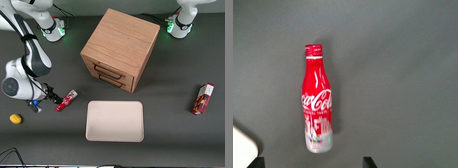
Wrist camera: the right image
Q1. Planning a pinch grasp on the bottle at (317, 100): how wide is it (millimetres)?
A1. 48 millimeters

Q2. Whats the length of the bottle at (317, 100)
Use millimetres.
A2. 178 millimeters

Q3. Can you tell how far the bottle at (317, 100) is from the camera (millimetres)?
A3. 253 millimeters

